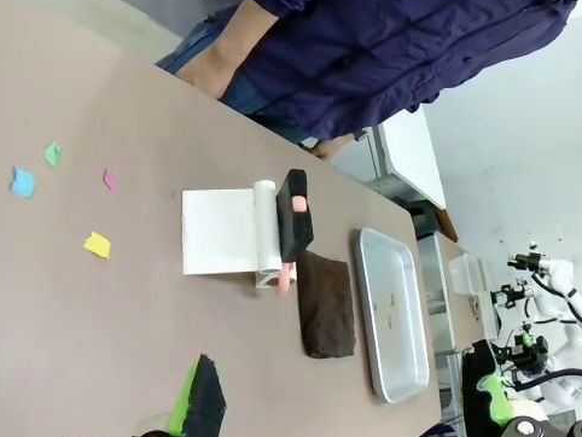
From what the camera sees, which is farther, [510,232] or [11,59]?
[510,232]

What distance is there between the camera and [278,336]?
59.7 centimetres

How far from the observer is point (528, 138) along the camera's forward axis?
3.270 meters

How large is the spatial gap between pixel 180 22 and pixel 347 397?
1.942 m

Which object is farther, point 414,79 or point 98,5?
point 98,5

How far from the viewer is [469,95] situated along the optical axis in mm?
2891

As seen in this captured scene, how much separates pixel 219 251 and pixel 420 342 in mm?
696

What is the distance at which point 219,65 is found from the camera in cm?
68.9

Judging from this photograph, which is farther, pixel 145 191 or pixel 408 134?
pixel 408 134

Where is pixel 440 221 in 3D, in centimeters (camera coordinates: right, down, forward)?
(130.6, 2.6, 370.3)

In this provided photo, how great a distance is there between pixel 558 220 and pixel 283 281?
354.1 centimetres

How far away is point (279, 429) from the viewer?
0.542 meters

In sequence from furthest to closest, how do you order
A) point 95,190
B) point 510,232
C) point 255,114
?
point 510,232 → point 255,114 → point 95,190

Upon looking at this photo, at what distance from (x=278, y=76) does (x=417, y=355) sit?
70.8 centimetres

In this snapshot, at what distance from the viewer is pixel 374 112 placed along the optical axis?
81.2 centimetres

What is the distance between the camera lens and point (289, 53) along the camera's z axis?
718 mm

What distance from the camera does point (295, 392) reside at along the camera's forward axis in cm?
59.1

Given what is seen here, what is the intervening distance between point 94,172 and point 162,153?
4.08 inches

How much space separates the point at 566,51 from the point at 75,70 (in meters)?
2.909

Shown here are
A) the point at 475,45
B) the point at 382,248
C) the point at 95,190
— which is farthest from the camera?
the point at 382,248

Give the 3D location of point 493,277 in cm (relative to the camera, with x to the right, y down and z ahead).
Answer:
(175.8, 51.0, 352.7)

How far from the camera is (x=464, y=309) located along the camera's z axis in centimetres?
215.1

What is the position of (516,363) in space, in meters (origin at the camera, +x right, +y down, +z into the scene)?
(0.576, 0.374, 0.983)
